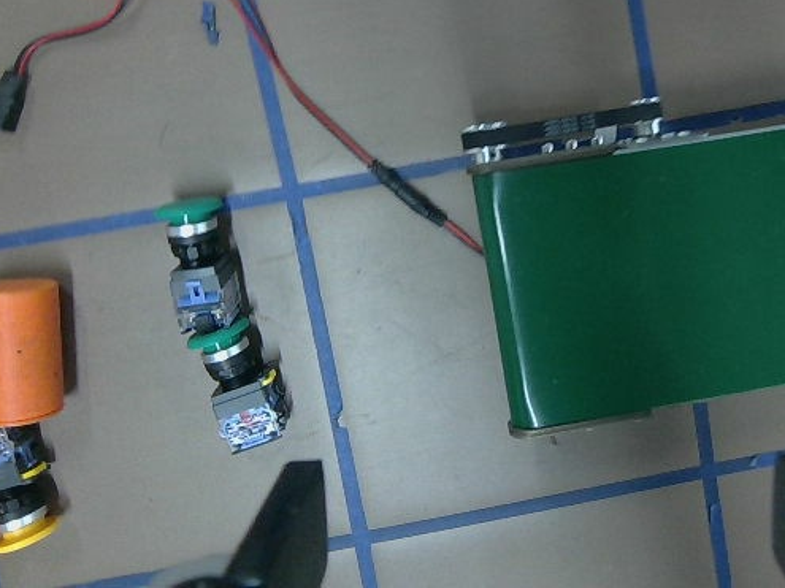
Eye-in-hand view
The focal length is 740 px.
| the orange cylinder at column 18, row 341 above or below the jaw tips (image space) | above |
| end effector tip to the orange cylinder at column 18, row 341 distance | 39 centimetres |
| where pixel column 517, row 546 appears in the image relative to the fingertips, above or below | below |
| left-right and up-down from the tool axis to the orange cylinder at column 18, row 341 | left by 29 centimetres, down by 5 centimetres |
